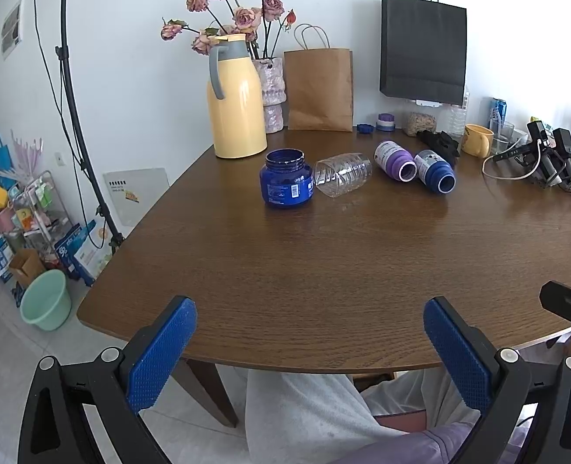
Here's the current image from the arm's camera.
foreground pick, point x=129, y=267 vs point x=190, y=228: Point x=129, y=267.
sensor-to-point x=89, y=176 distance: 699 mm.
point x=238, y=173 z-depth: 568 mm.
